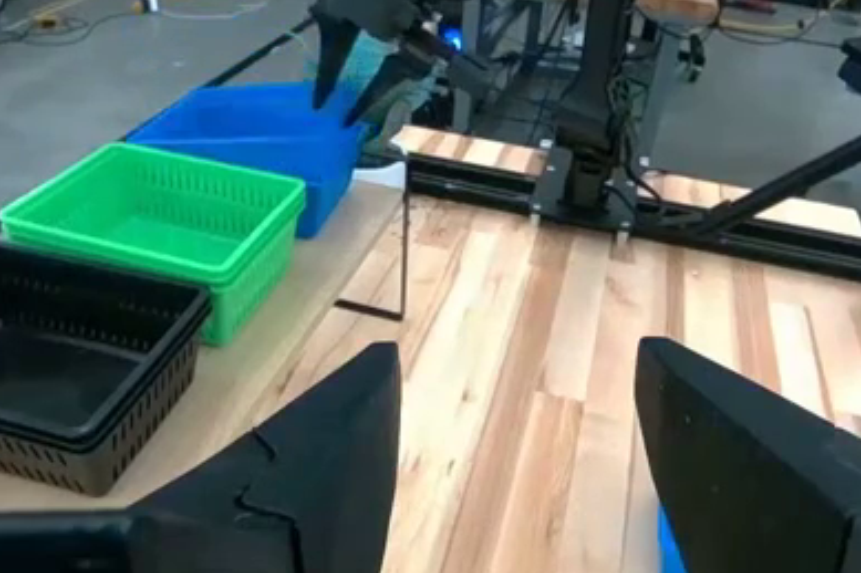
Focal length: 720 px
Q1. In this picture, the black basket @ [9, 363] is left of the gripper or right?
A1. Left.

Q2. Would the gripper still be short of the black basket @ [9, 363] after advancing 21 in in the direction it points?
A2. Nope.

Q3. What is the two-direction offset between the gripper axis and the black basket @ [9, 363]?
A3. 10.3 in left, then 5.7 in down.

